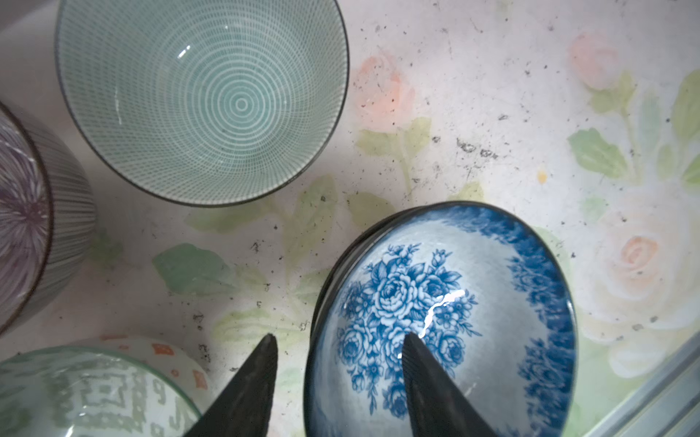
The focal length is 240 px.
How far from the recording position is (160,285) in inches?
6.07

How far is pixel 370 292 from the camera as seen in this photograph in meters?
0.134

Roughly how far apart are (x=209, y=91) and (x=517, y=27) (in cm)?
21.0

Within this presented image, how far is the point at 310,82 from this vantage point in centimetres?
13.3

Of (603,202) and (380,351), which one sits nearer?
(380,351)

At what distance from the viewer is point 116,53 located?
0.355ft

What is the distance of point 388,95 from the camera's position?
0.165 m

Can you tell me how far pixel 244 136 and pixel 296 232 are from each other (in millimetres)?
63

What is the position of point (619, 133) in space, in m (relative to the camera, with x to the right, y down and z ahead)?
(0.206, -0.053, 0.181)

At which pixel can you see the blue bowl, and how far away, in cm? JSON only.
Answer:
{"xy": [454, 295], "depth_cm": 13.9}

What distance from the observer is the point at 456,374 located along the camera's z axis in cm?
14.1

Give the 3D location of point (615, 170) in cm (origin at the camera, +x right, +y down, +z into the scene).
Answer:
(20.3, -2.8, 18.2)

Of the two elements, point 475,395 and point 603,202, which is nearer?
point 475,395

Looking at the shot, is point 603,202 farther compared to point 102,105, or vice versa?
point 603,202

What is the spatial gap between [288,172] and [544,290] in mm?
125

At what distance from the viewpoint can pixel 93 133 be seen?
9.6cm

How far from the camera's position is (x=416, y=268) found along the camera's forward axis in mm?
136

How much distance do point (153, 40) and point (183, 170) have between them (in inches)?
2.37
